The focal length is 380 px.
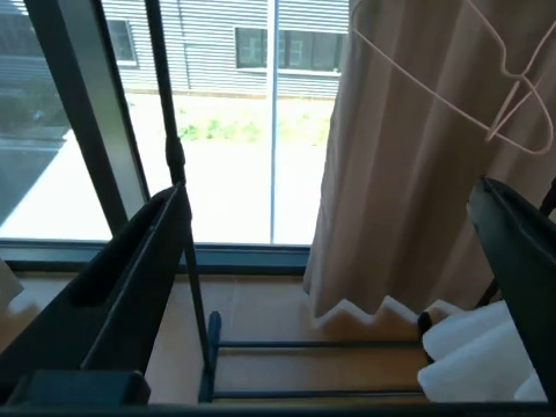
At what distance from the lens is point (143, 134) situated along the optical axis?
125.2 centimetres

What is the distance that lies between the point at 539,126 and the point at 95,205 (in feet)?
4.688

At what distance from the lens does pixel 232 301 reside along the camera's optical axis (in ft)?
4.663

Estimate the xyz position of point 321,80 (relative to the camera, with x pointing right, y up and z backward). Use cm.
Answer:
(12.3, 36.0, -105.8)

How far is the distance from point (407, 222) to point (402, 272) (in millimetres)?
252

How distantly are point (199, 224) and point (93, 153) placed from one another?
1.582 ft

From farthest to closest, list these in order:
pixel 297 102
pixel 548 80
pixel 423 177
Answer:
pixel 297 102
pixel 423 177
pixel 548 80

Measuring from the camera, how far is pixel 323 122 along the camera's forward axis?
1.149 meters

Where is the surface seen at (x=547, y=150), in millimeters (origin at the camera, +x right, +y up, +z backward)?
(627, 136, -835)

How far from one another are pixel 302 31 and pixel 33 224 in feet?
4.255

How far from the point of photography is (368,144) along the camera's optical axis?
35.40 inches

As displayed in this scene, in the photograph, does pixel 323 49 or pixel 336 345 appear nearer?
pixel 323 49

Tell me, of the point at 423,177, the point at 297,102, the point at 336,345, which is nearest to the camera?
the point at 423,177

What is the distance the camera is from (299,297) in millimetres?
1444

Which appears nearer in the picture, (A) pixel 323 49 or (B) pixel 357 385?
(A) pixel 323 49

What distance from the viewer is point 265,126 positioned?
1.175 meters

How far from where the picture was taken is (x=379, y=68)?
0.779m

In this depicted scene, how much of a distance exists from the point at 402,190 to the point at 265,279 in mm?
714

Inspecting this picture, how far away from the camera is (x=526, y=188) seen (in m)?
0.958

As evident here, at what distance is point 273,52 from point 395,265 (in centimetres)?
72.9

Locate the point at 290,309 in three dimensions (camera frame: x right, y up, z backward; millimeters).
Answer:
(46, -376, -1402)

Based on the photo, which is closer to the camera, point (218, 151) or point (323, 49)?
point (323, 49)

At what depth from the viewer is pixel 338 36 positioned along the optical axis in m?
0.972
